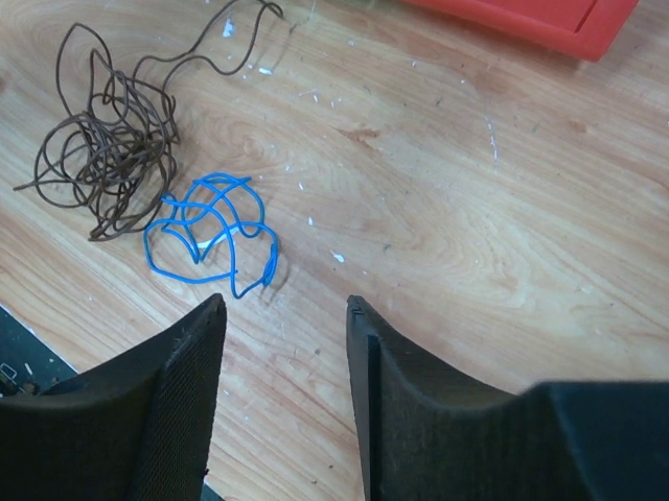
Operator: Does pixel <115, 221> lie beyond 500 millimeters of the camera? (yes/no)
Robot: No
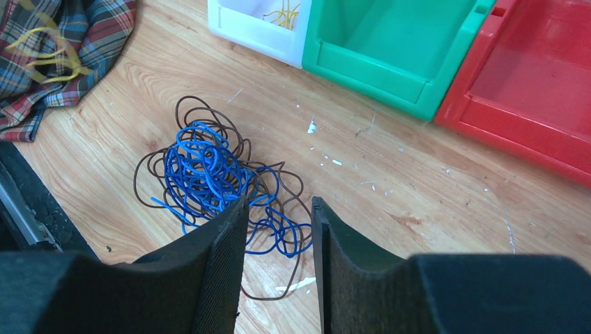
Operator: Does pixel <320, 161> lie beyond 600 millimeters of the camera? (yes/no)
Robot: No
